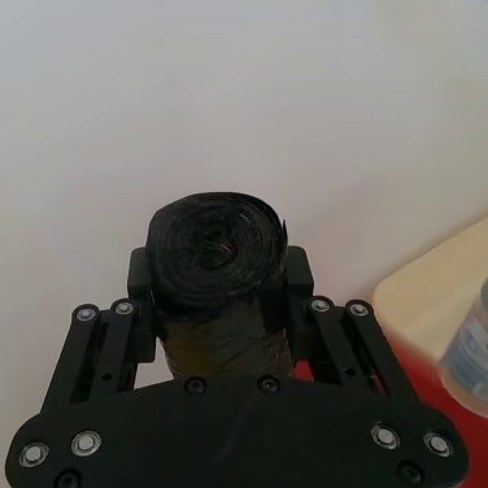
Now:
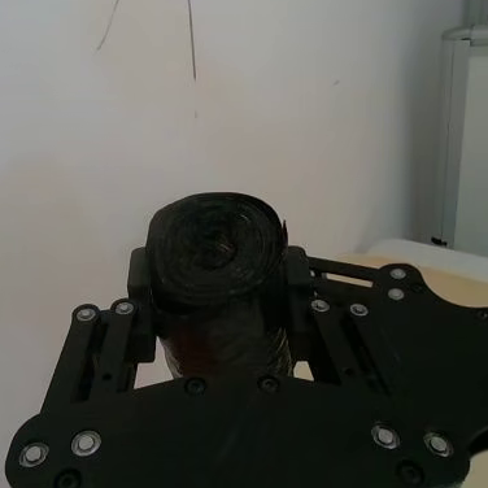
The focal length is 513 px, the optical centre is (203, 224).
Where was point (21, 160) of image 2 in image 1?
[373, 40]
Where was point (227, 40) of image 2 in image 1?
out of view
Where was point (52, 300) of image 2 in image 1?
[363, 140]
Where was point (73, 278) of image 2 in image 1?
[376, 130]
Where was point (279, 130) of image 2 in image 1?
out of view
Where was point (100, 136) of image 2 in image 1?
[414, 37]
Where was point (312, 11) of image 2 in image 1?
out of view
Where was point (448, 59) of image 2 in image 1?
out of view
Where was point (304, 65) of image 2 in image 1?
out of view
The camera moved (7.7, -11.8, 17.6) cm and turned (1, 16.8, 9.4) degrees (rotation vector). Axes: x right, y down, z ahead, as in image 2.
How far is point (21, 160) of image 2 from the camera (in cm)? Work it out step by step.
In image 1: (373, 40)
Lens distortion: small
Corrected for the turn = (373, 40) rotated by (-1, -16.8, -9.4) degrees = (187, 46)
Shift in x = 187 − 21 = 166 px
Pixels from centre = 187 − 203 = -16 px
Depth = (focal length × move right − pixels from centre × move ahead) ÷ shift = (513 × 7.7 − (-16) × 17.6) ÷ 166 = (3950.1 − (-281.6)) ÷ 166 = 4231.7 ÷ 166 = 25.5 cm
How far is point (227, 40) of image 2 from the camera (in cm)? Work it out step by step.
In image 1: out of view, so can't triangulate
Estimated depth ≈ 34.7 cm
